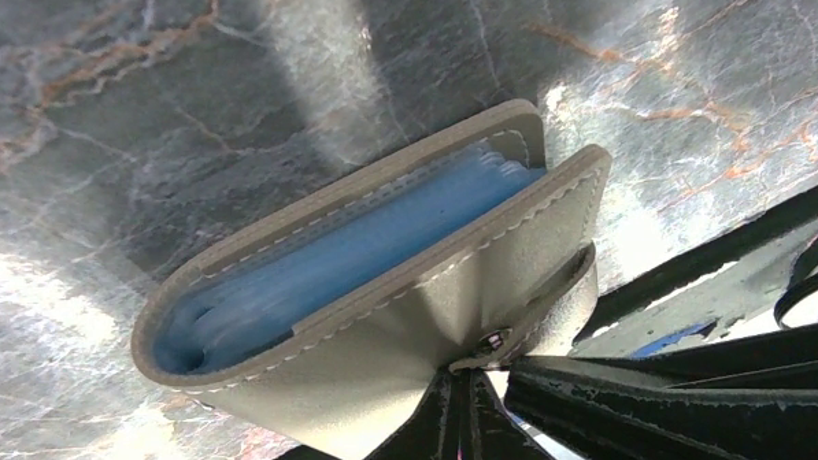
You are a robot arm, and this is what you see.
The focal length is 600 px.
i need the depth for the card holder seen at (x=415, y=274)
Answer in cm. Approx. 9.2cm.
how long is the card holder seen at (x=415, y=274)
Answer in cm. Approx. 7.4cm.
